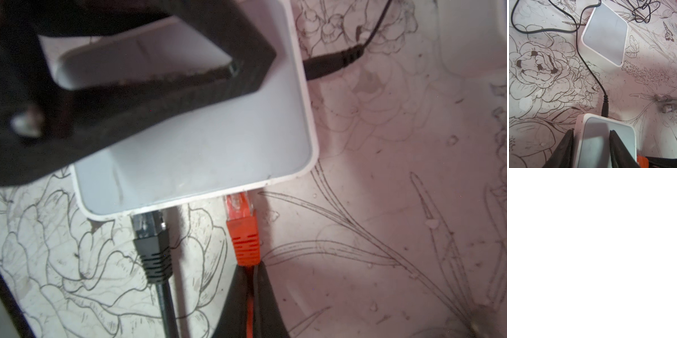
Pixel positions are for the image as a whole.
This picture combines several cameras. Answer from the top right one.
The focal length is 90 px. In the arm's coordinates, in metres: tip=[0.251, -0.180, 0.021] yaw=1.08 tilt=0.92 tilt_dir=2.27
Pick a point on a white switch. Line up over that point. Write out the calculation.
White switch: at (604, 138)
Spot straight below the gripper: (590, 136)
Gap right in the image: about 0.009 m
Gap up in the image: about -0.001 m
Image right, in the arm's axes = (cos(yaw), sin(yaw)) = (cos(1.08), sin(1.08)) = (0.471, 0.882)
Image up, in the arm's axes = (-sin(yaw), cos(yaw)) = (-0.882, 0.471)
Move = gap right * image right + gap up * image up = 0.009 * (0.471, 0.882) + (-0.001) * (-0.882, 0.471) = (0.005, 0.007) m
New position = tip + move = (0.251, -0.180) + (0.005, 0.007) = (0.256, -0.173) m
Distance to move = sqrt(0.005^2 + 0.007^2) = 0.009 m
Lined up to begin with (within 0.02 m)? 0.009 < 0.02, so yes
